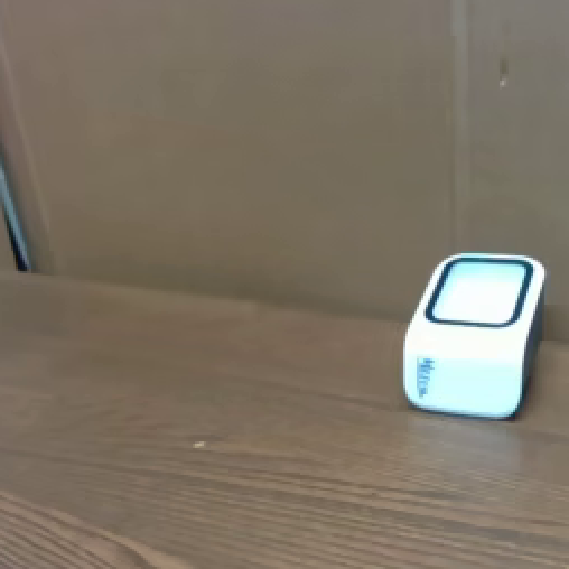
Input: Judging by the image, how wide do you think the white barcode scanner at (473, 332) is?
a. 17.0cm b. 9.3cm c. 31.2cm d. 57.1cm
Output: b
